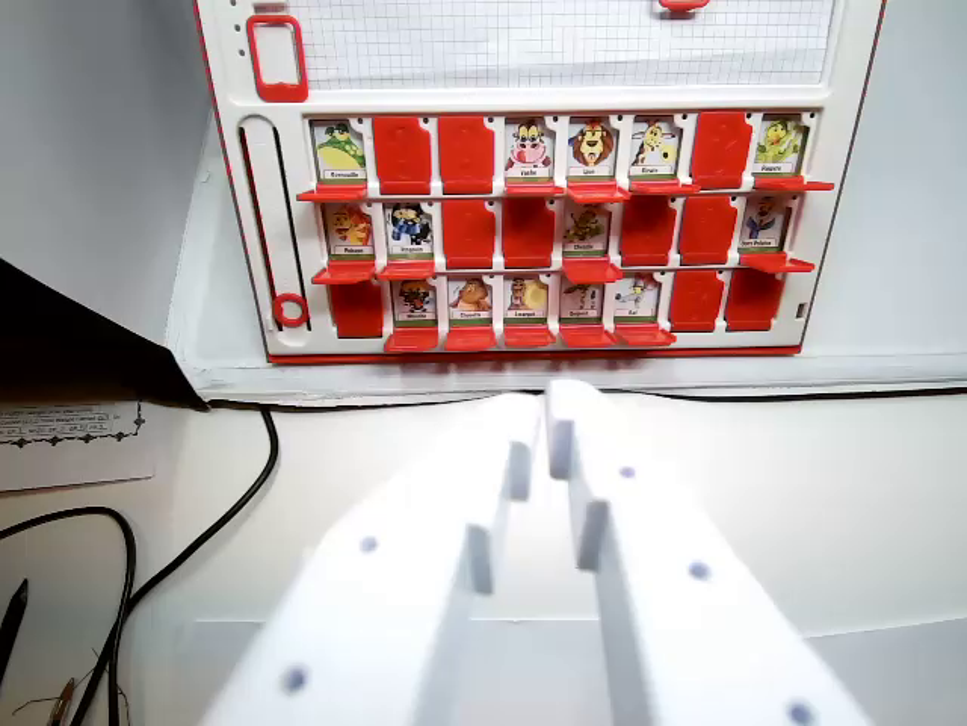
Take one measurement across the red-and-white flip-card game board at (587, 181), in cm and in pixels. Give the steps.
Real size ≈ 30.9 cm
Endpoints: (231, 181), (843, 181)
Size in the image = 843 - 231 = 612 px
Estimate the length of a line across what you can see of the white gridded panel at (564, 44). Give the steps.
Real size ≈ 24.4 cm
Endpoints: (304, 44), (825, 44)
Size in the image = 825 - 304 = 521 px
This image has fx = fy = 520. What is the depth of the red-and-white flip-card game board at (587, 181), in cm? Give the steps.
Distance = focal length × real size / size in the image = 520 × 30.9 / 612 = 26.3 cm
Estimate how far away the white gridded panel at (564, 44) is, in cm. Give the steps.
Distance = focal length × real size / size in the image = 520 × 24.4 / 521 = 24.4 cm
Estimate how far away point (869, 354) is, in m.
0.319
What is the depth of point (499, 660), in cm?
25.8
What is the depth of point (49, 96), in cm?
21.2
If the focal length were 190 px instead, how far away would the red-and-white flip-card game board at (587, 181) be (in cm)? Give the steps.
Distance = focal length × real size / size in the image = 190 × 30.9 / 612 = 9.6 cm
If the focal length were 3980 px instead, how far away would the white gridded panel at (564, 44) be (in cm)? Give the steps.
Distance = focal length × real size / size in the image = 3980 × 24.4 / 521 = 186.4 cm
